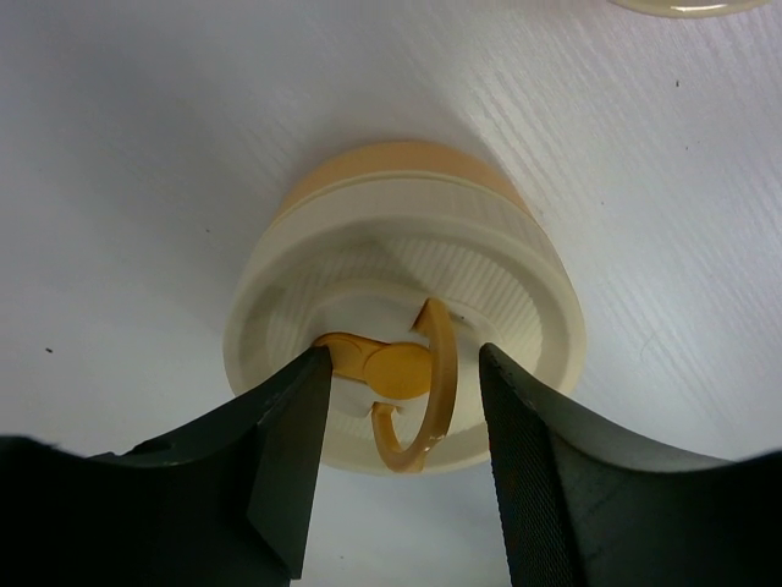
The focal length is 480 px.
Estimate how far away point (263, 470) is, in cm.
8.4
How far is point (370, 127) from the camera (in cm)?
17.1
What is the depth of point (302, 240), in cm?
13.4
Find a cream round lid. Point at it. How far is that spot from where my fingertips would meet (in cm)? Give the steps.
Where the fingertips would meet: pixel (400, 356), depth ≈ 14.9 cm
Cream round lid: pixel (397, 225), depth ≈ 13.2 cm
Ahead = object depth - fingertip depth = 13.2 - 14.9 = -1.7 cm
Right of the fingertips ≈ -0.1 cm
Down from the fingertips ≈ -3.8 cm
Total distance = √(ahead² + right² + down²) = √((-1.7)² + (-0.1)² + (-3.8)²) = 4.2 cm
